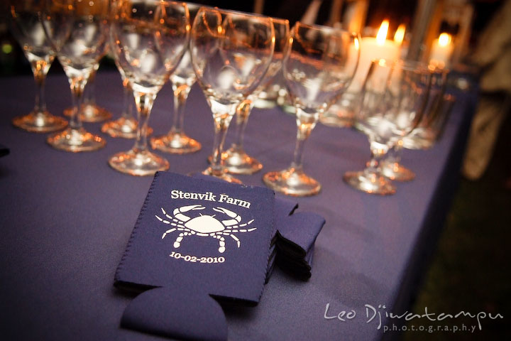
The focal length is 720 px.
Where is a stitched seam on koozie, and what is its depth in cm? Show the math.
Position in the image: (135, 229)
Opposite edges: (114, 280), (158, 172)
Apparent size = √((158 - 114)² + (280 - 172)²) = 117 px
True size ≈ 8.6 cm
Distance = focal length · true size / apparent size = 720 · 8.6 / 117 = 52.9 cm
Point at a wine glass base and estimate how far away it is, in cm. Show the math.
Position in the image: (138, 163)
Opposite edges: (108, 161), (169, 165)
Apparent size = √((169 - 108)² + (165 - 161)²) = 61 px
True size ≈ 5.9 cm
Distance = focal length · true size / apparent size = 720 · 5.9 / 61 = 69.6 cm
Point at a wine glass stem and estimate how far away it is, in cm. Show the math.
Position in the image: (302, 136)
Opposite edges: (296, 169), (306, 114)
Apparent size = √((306 - 296)² + (169 - 114)²) = 56 px
True size ≈ 5.7 cm
Distance = focal length · true size / apparent size = 720 · 5.7 / 56 = 73.3 cm
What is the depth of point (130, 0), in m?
0.633
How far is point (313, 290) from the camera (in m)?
0.541
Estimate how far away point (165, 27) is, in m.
0.646
